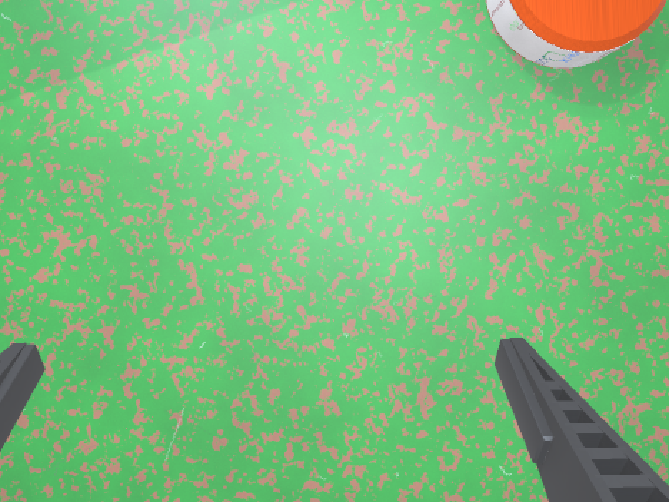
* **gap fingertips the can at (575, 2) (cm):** 23.6
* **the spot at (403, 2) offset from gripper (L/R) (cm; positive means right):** +6.2
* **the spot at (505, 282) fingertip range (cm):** 20.3
